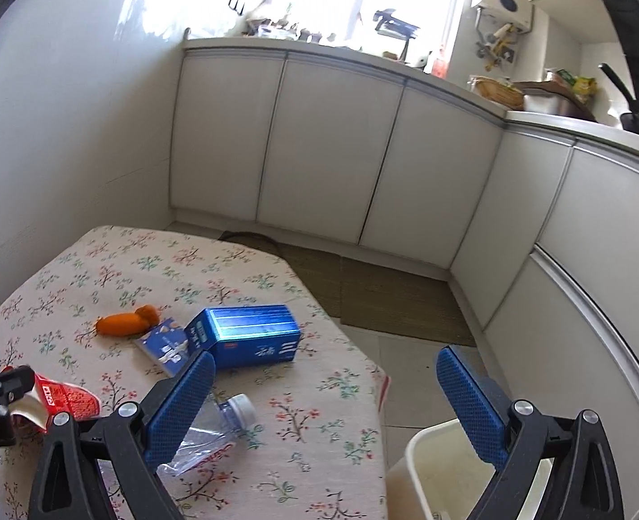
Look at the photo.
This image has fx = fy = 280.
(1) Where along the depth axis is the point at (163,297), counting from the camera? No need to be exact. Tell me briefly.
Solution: 344 mm.
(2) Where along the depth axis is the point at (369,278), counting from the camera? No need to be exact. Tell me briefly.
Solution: 1010 mm.
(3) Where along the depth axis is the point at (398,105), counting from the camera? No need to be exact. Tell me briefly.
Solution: 776 mm.
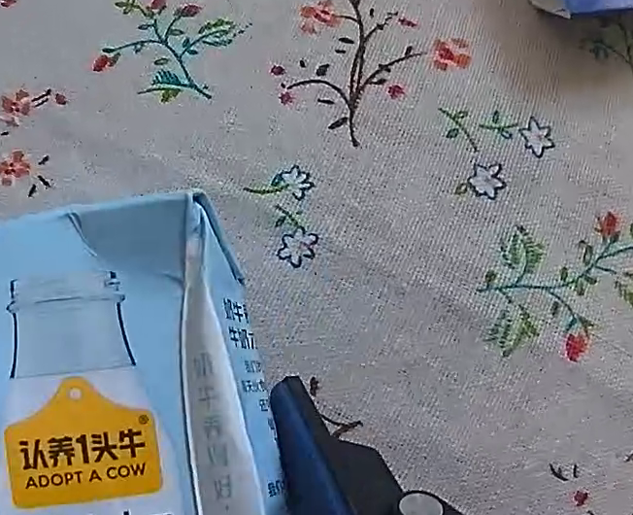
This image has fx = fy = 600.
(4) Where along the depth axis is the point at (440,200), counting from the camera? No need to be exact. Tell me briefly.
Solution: 134 mm.
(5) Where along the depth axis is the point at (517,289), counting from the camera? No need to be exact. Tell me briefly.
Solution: 128 mm.
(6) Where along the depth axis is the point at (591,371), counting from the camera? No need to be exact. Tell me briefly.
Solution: 123 mm.
